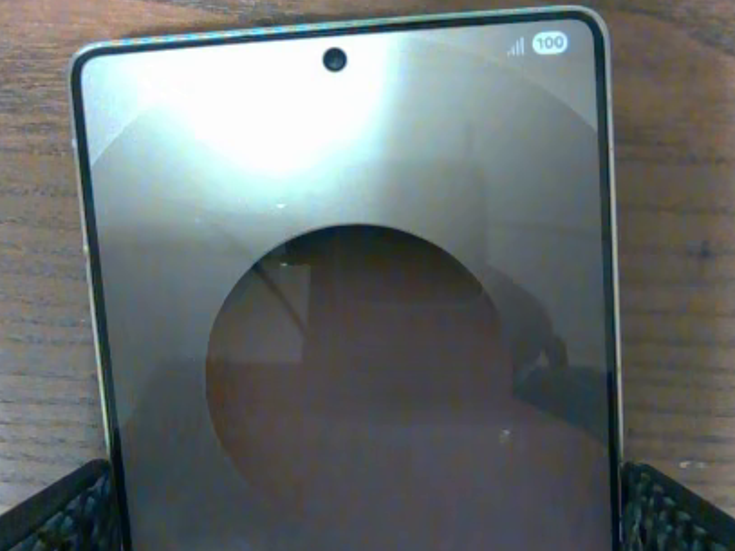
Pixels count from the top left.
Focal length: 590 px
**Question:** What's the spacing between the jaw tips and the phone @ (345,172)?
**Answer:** ~5.2 centimetres

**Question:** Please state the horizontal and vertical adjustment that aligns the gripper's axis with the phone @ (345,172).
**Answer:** 0.3 centimetres to the left; 5.0 centimetres up

